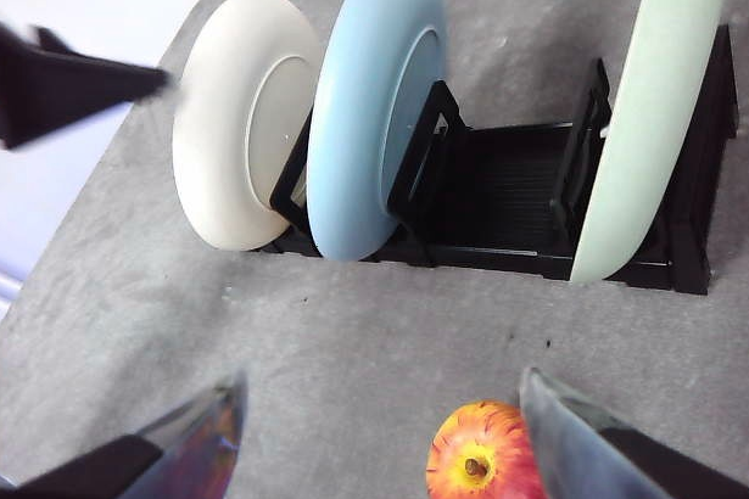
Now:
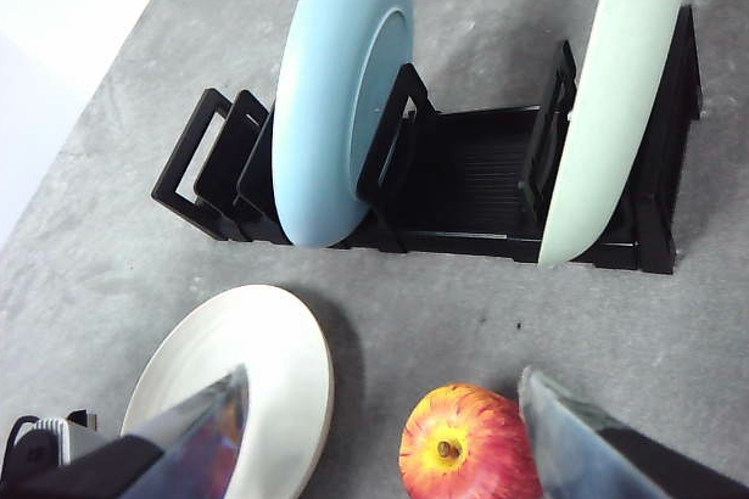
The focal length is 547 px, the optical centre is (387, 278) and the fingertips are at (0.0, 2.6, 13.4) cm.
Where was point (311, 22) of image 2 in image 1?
[348, 42]
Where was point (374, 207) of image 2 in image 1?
[404, 222]
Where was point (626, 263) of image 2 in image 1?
[659, 282]
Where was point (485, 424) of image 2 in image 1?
[514, 443]
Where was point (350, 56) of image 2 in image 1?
[384, 76]
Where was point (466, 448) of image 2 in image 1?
[494, 466]
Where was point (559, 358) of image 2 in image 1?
[589, 377]
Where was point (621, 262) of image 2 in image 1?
[654, 281]
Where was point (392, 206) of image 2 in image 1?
[422, 221]
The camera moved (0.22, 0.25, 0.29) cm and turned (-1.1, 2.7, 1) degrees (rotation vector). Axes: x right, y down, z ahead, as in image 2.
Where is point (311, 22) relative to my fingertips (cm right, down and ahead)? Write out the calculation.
Match in image 1: (348, 42)
Lens distortion: small
Without the rotation = (348, 42) rotated by (1.1, -2.7, -1) degrees = (317, 29)
Parallax in y = 29 - 22 = 7 px, too small to triangulate
Depth ≈ 26.0 cm
Right of the camera = (x - centre x) · depth / focal length = (311 - 387) · 26.0 / 547 = -3.6 cm
Down from the camera = (y - centre y) · depth / focal length = (22 - 278) · 26.0 / 547 = -12.2 cm
Offset = (right, down, depth) - fingertips = (-3.6, -12.2, 26.0) - (0.0, 2.6, 13.4) = (-3.6, -14.8, 12.6) cm
Between the fingers? no
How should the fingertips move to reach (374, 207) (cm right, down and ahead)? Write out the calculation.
Match in image 1: (404, 222)
Lens distortion: small
Without the rotation = (404, 222) rotated by (1.1, -2.7, -1) degrees = (377, 211)
Parallax in y = 211 - 207 = 4 px, too small to triangulate
Depth ≈ 37.1 cm
Right of the camera = (x - centre x) · depth / focal length = (374 - 387) · 37.1 / 547 = -0.9 cm
Down from the camera = (y - centre y) · depth / focal length = (207 - 278) · 37.1 / 547 = -4.8 cm
Offset = (right, down, depth) - fingertips = (-0.9, -4.8, 37.1) - (0.0, 2.6, 13.4) = (-0.9, -7.4, 23.7) cm
Between the fingers? no
